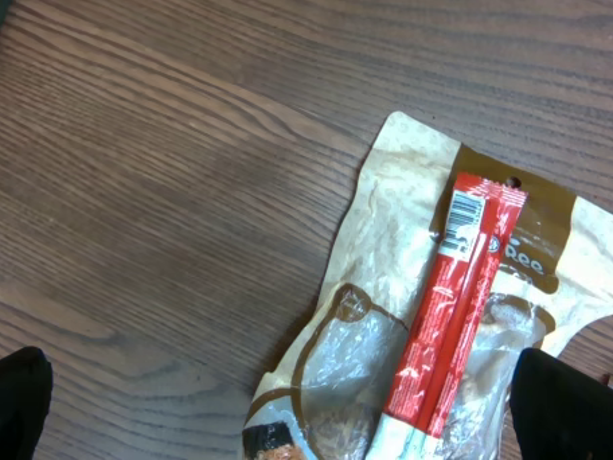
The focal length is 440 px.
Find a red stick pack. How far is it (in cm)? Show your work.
Position in the image: (487, 203)
Opposite edges: (407, 423), (493, 182)
Apparent size = √((493 - 407)² + (423 - 182)²) = 256 px
Physical size ≈ 12.5 cm
Distance from the camera = focal length × physical size / apparent size = 440 × 12.5 / 256 = 21.5 cm
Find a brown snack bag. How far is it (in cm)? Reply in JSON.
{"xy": [562, 285], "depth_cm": 22.4}
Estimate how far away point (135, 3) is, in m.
0.264
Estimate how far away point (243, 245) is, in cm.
25.8
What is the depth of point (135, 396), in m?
0.262
